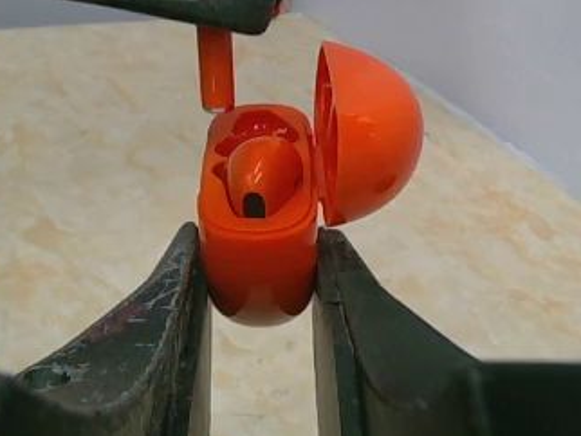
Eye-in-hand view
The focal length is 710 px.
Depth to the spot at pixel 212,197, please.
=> ~12 cm
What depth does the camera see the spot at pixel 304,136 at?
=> ~13 cm
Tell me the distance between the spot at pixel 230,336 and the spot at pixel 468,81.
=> ~44 cm
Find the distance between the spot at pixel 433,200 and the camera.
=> ~61 cm
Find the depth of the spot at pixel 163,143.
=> ~59 cm
